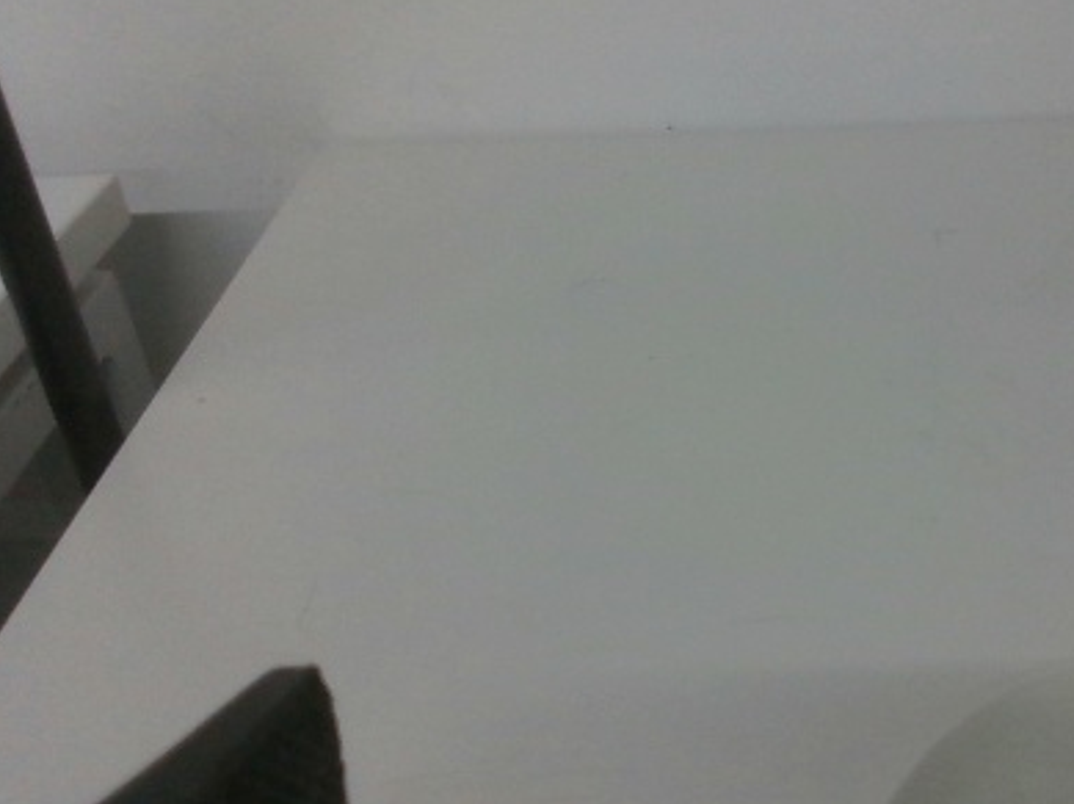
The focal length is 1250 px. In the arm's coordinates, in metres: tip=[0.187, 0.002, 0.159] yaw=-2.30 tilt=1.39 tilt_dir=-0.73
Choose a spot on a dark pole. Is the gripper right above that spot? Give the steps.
Dark pole: at (51, 321)
Going straight down, the gripper lands: below the image
Gap right in the image ≈ -0.219 m
Gap up in the image ≈ 0.291 m
Image right, in the arm's axes = (cos(yaw), sin(yaw)) = (cos(-2.30), sin(-2.30)) = (-0.666, -0.746)
Image up, in the arm's axes = (-sin(yaw), cos(yaw)) = (0.746, -0.666)
Move = gap right · image right + gap up · image up = -0.219 · (-0.666, -0.746) + 0.291 · (0.746, -0.666) = (0.363, -0.030) m
Target = tip + move = (0.187, 0.002) + (0.363, -0.030) = (0.550, -0.028) m
Distance to move = √(0.363² + (-0.030)²) = 0.364 m
Lined up (within 0.02 m)? 0.364 ≥ 0.02, so no
